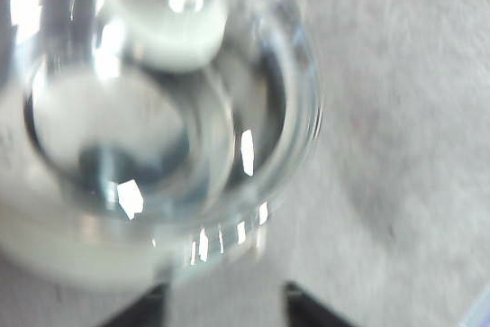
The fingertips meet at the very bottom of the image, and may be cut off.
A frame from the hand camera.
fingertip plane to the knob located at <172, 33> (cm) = 12
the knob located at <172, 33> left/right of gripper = left
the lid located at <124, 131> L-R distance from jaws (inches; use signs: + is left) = +3
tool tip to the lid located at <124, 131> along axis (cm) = 23
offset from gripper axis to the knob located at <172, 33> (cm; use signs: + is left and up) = (+3, +8)
